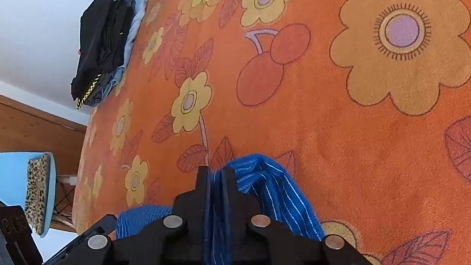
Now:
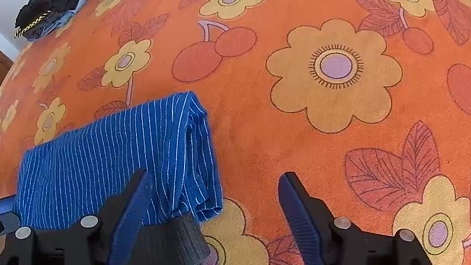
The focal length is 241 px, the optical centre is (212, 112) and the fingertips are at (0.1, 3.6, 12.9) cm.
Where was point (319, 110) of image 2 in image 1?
[404, 91]
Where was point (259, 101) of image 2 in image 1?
[338, 102]
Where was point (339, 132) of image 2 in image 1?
[432, 110]
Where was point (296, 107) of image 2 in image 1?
[379, 96]
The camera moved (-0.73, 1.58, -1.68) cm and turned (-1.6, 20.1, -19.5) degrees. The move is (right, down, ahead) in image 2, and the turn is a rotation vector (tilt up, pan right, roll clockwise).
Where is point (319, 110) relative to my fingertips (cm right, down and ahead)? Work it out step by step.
Match in image 1: (404, 91)
Lens distortion: too large to triangulate
Depth by eye ~ 15.0 cm
Right of the camera ~ 7.2 cm
Down from the camera ~ -0.1 cm
From the fingertips = (right, down, depth) - fingertips = (7.2, -0.1, 15.0) - (0.1, 3.6, 12.9) = (7.1, -3.7, 2.1) cm
Between the fingers? no
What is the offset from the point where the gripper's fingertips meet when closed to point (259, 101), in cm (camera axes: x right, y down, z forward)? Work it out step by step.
Match in image 1: (338, 102)
Lens distortion: too large to triangulate
Depth by eye ~ 16.9 cm
Right of the camera = (x - centre x) * depth / focal length = (259 - 212) * 16.9 / 241 = 3.3 cm
Down from the camera = (y - centre y) * depth / focal length = (101 - 112) * 16.9 / 241 = -0.8 cm
From the fingertips = (right, down, depth) - fingertips = (3.3, -0.8, 16.9) - (0.1, 3.6, 12.9) = (3.2, -4.4, 4.0) cm
Between the fingers? no
